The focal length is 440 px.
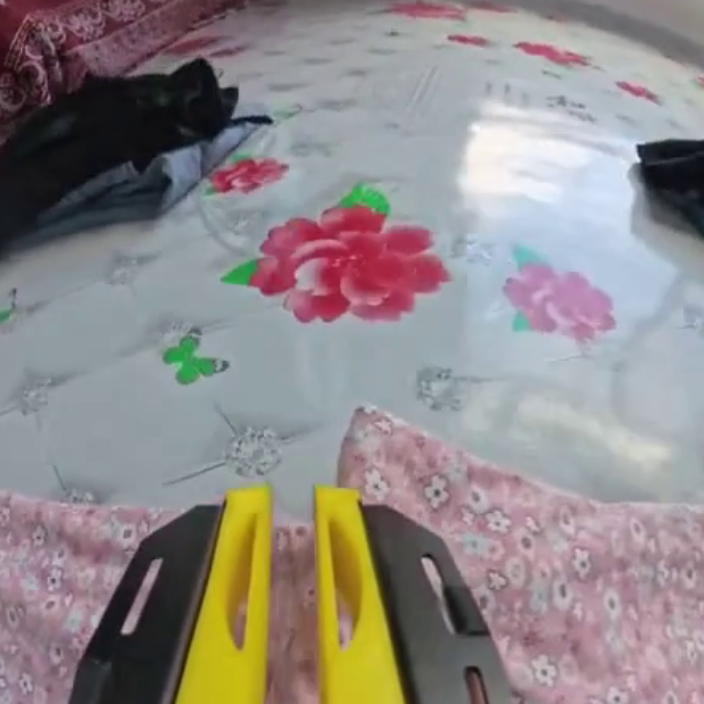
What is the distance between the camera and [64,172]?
1.252ft

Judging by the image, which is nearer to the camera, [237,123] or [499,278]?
[499,278]

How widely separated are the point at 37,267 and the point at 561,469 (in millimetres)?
469

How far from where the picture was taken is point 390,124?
48.1 centimetres

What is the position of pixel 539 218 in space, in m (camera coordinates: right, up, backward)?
(0.155, 0.117, -0.363)

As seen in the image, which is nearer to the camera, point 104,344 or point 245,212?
point 104,344

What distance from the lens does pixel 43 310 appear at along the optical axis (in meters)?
0.333

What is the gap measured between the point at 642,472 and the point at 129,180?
460mm

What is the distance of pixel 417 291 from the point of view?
308 mm

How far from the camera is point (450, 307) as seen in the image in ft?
0.977

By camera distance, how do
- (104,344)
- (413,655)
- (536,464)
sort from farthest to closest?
1. (104,344)
2. (536,464)
3. (413,655)

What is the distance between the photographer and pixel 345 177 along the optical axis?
409mm

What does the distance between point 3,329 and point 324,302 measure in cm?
28.6

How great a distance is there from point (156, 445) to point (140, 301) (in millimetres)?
136

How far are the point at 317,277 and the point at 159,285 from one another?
0.123m

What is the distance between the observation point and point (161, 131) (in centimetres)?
37.8

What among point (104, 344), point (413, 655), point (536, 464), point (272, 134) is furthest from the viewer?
point (272, 134)

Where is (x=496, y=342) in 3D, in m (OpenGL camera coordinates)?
(0.090, 0.009, -0.279)

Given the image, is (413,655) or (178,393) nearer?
(413,655)

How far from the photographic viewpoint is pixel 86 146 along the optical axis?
383mm

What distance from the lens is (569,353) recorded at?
273 millimetres

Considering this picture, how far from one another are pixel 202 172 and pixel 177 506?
0.341 metres

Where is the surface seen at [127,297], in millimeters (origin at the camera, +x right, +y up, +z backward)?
(-172, 51, -328)
